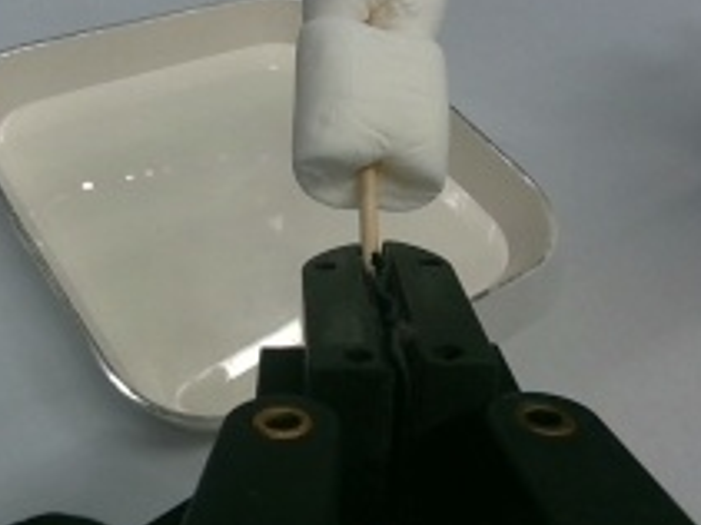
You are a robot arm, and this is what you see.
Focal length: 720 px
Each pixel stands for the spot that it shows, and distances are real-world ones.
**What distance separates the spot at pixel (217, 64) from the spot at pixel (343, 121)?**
I'd say 197 millimetres.

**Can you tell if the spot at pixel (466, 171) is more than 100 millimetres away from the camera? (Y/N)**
Y.

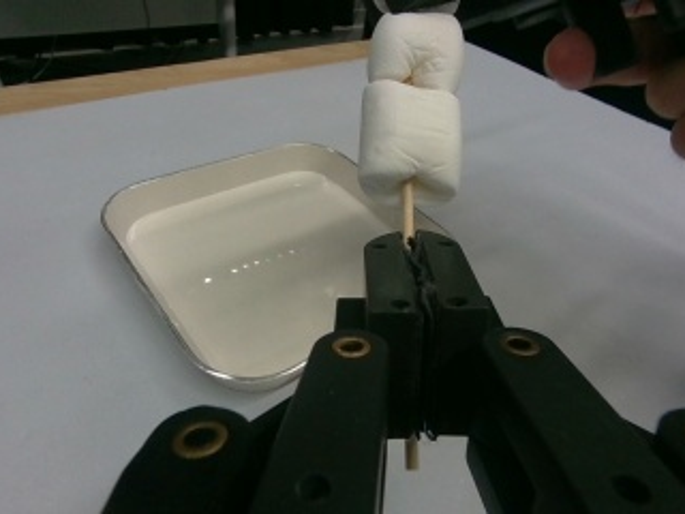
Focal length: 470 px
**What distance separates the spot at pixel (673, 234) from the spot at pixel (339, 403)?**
I'd say 353 millimetres.

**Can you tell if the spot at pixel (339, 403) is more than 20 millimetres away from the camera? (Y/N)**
Y.

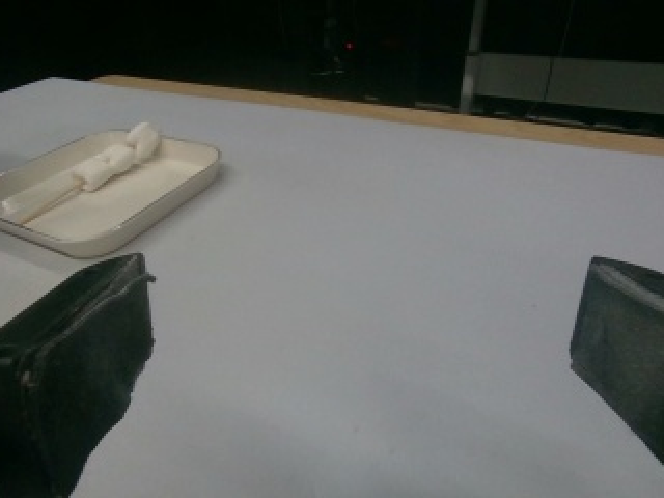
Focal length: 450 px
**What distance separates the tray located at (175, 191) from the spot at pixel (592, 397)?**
I'd say 269 millimetres.

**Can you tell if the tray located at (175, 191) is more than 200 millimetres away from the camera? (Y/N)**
Y.

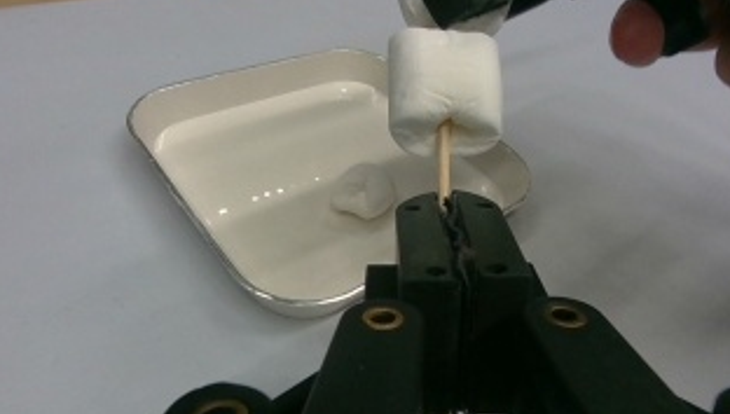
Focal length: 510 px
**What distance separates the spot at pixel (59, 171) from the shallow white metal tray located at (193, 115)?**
I'd say 66 millimetres.

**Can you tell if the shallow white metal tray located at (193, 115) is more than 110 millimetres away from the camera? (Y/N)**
Y.

